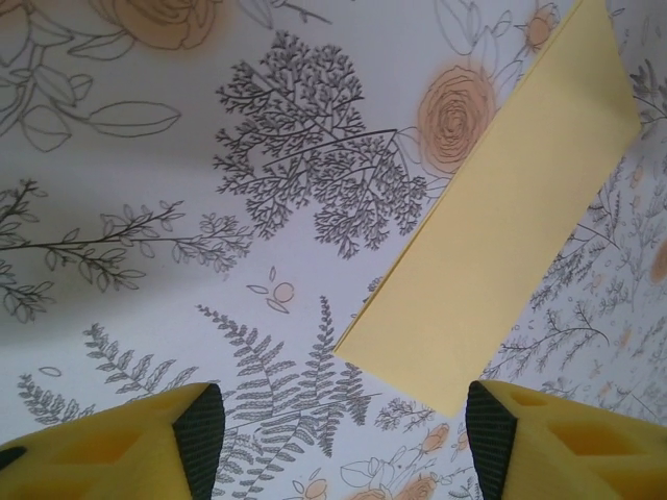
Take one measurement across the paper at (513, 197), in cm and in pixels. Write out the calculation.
True size ≈ 19.3 cm
Edges: (392, 385), (615, 40)
Size in pixels = √((615 − 392)² + (385 − 40)²) = 411 px
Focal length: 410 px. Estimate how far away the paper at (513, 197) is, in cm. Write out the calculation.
Depth = focal length × true size ÷ size in pixels = 410 × 19.3 ÷ 411 = 19.3 cm
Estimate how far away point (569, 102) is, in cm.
18.7
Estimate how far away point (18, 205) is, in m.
0.093
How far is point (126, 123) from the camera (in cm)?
9.9
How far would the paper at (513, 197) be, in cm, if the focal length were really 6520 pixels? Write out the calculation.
Depth = focal length × true size ÷ size in pixels = 6520 × 19.3 ÷ 411 = 306.2 cm
